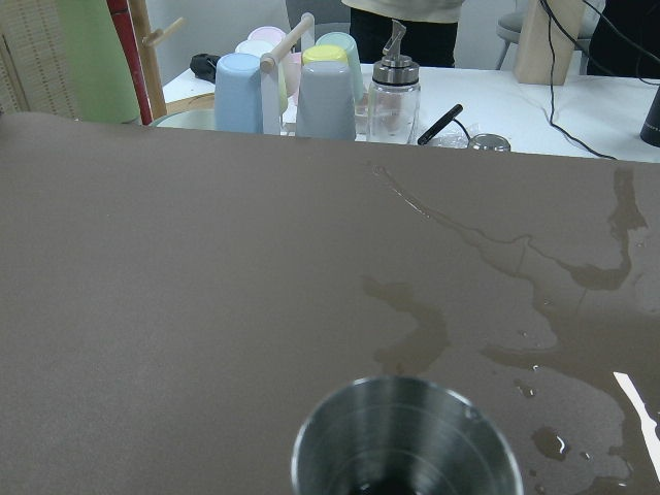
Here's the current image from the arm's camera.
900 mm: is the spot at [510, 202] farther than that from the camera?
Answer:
Nope
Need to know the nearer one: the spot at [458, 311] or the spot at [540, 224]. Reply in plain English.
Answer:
Checking the spot at [458, 311] against the spot at [540, 224], the one with less depth is the spot at [458, 311].
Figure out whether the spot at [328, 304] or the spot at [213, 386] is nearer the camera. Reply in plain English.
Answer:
Of the two, the spot at [213, 386] and the spot at [328, 304], the one nearest the camera is the spot at [213, 386].
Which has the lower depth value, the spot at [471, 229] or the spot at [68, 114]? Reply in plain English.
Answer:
The nearer to the camera, of the spot at [471, 229] and the spot at [68, 114], is the spot at [471, 229].
